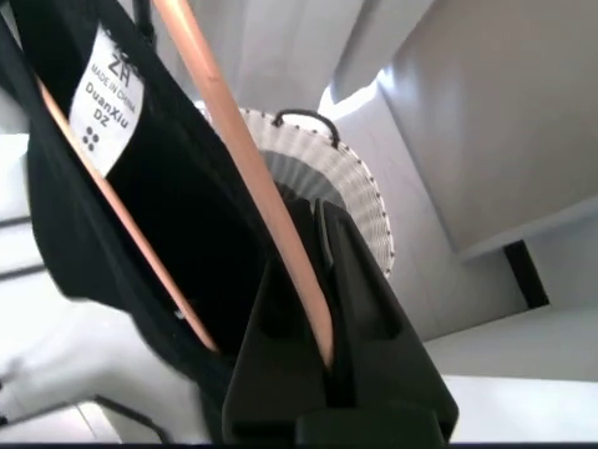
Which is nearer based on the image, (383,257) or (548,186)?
(383,257)

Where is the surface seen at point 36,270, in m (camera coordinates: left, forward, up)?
(0.696, 1.025, -0.120)

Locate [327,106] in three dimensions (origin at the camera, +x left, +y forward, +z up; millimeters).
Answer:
(-93, 1411, 410)

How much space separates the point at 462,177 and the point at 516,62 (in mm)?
375

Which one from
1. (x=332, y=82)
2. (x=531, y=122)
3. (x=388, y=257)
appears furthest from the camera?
(x=332, y=82)

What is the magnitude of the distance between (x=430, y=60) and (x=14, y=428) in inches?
57.41

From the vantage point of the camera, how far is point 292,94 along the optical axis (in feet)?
4.422

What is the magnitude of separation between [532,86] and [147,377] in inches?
49.79

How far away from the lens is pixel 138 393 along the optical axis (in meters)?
1.018

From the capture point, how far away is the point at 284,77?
4.164 feet

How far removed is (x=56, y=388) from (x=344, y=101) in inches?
48.48

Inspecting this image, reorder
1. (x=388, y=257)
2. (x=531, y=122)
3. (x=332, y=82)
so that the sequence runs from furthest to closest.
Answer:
(x=332, y=82) → (x=531, y=122) → (x=388, y=257)

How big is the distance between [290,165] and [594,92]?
72.8 centimetres

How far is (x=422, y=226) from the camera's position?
1438 millimetres

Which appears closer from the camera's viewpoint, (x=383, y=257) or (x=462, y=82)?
(x=383, y=257)

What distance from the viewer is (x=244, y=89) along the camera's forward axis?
4.114ft

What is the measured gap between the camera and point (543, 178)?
1.118 meters

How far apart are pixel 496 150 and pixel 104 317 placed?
1.211m

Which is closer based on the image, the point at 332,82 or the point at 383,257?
the point at 383,257

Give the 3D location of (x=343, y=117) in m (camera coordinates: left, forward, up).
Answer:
(-0.150, 1.421, 0.373)

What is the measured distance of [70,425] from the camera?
760mm

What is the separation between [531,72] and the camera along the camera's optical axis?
107.6cm

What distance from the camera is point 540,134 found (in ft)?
3.603
